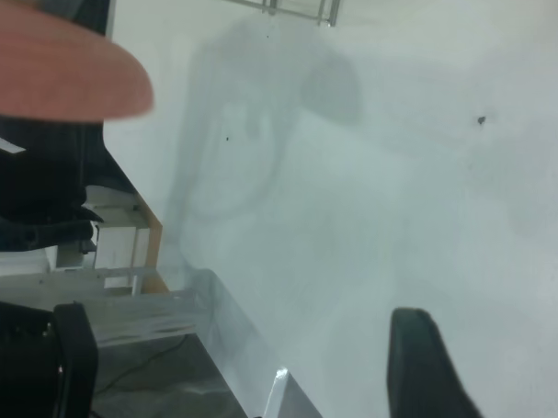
[request] What's the spatial distance between the point at (156,16) and the point at (381,18)? (in centimeters)
[reply] 41 centimeters
[request] What's the range from the camera to the point at (457,97)? (in centimeters)
[reply] 30 centimeters
[request] Is the point at (357,368) or the point at (536,31) the nearer one?
[reply] the point at (536,31)
[request] how far is it the point at (357,368) to the point at (352,58)
(in centimeters)
[reply] 21 centimeters
